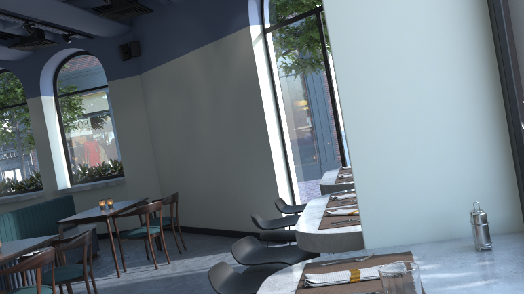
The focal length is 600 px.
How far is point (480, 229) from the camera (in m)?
1.71
